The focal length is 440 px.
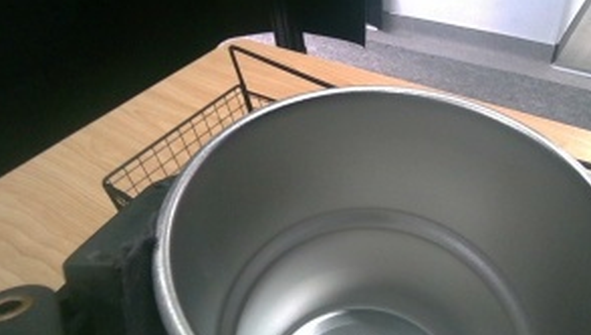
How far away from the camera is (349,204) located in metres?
0.118

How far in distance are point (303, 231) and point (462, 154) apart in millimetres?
45

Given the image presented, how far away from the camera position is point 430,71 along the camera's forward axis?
1.772m

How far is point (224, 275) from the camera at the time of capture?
9.6cm

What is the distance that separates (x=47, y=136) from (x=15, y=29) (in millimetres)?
272

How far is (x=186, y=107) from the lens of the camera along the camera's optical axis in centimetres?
54.3

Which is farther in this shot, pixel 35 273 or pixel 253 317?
pixel 35 273

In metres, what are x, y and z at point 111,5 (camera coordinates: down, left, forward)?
(-0.430, 0.481, 1.216)

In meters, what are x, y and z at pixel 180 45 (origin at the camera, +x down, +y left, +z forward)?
(-0.383, 0.355, 1.423)

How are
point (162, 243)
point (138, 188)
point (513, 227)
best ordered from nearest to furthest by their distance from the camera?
point (162, 243)
point (513, 227)
point (138, 188)

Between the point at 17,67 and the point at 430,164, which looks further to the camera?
the point at 17,67

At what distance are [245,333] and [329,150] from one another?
47mm

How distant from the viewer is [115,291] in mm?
67

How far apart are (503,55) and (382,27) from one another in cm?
60.3

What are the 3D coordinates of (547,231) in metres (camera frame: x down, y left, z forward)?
(0.013, -0.053, 0.086)

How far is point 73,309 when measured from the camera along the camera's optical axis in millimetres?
69

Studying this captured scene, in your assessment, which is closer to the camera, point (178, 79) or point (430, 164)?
point (430, 164)

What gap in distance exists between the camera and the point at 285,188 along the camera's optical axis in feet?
0.348

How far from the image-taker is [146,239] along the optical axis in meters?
0.073

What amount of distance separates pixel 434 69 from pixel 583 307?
1.834 meters

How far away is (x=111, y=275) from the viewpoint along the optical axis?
66 millimetres

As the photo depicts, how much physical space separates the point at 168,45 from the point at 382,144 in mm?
1391

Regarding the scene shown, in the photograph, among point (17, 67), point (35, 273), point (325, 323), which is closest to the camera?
point (325, 323)
